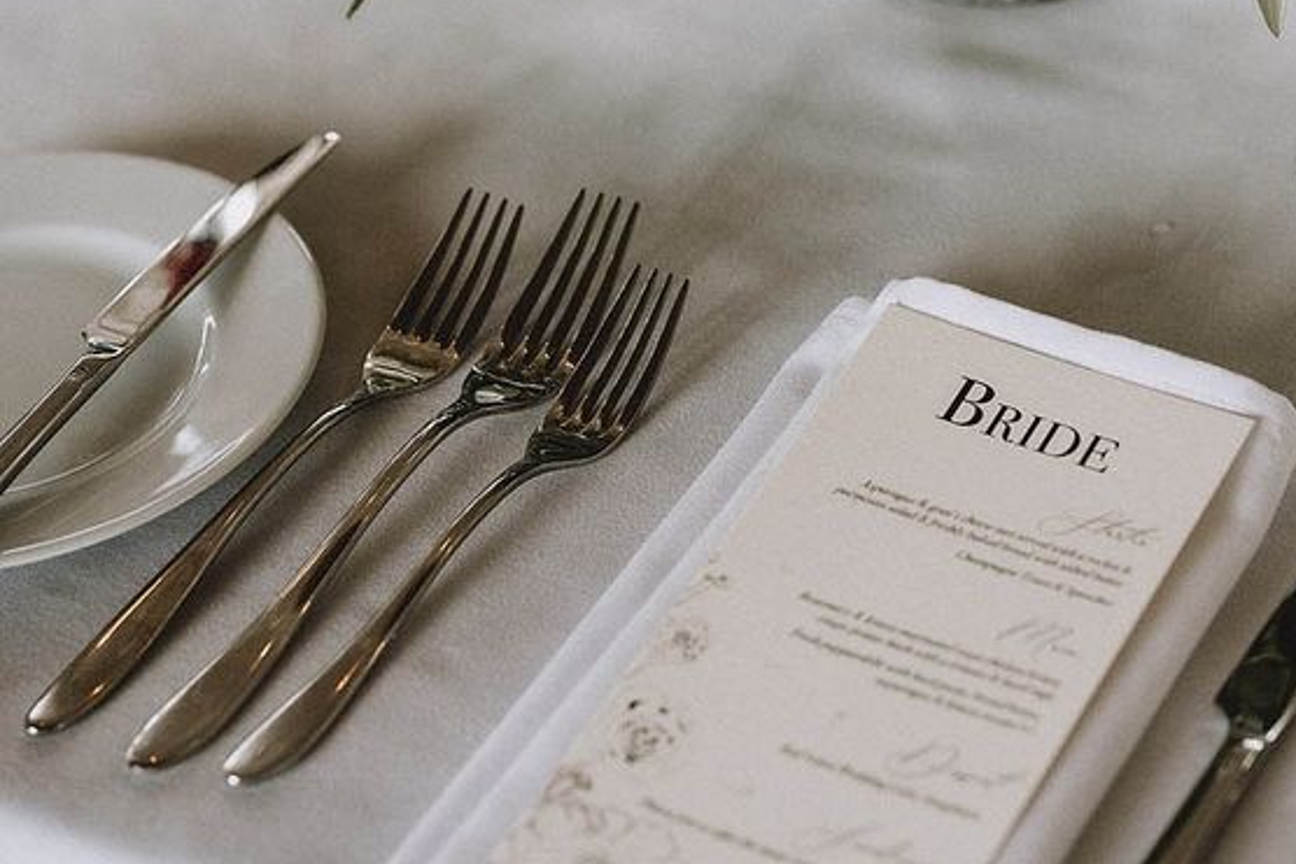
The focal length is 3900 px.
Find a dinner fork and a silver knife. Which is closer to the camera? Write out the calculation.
Dinner fork: at (476, 397), depth ~ 94.6 cm
Silver knife: at (1217, 785), depth ~ 83.9 cm
Comparison: 83.9 < 94.6
Closer: silver knife
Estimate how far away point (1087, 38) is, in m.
1.085
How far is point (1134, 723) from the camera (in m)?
0.847
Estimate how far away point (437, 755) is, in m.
0.859
